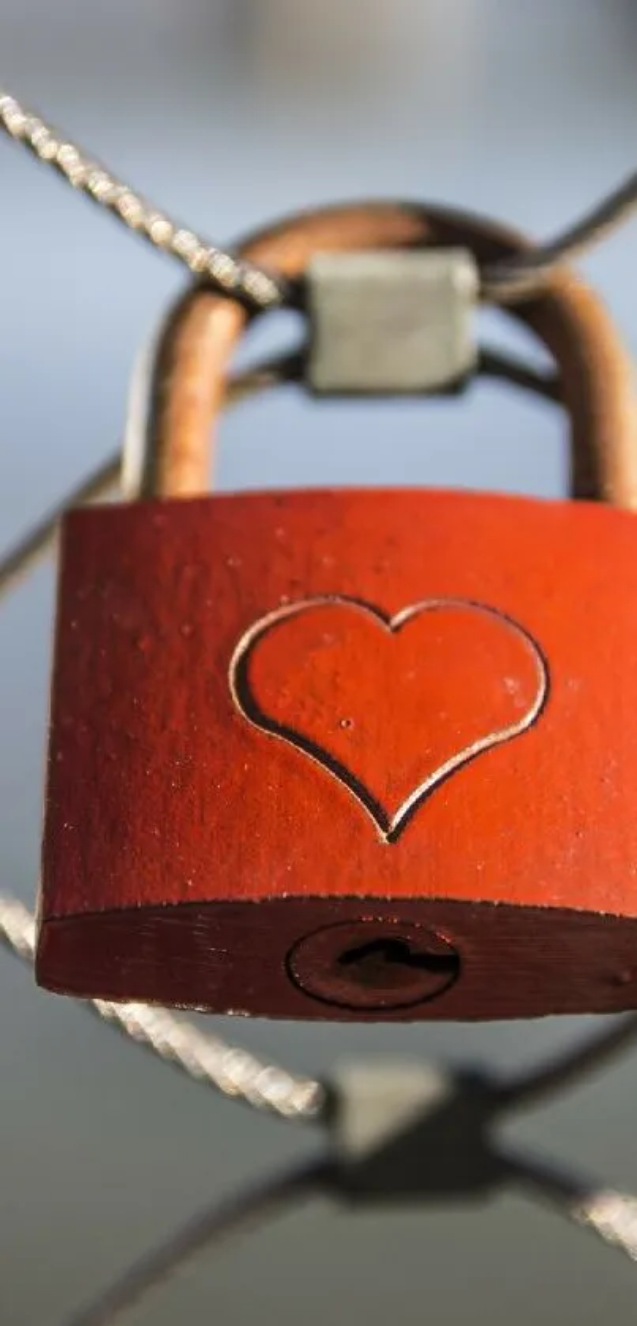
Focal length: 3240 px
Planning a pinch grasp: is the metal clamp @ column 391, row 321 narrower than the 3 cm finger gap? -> yes
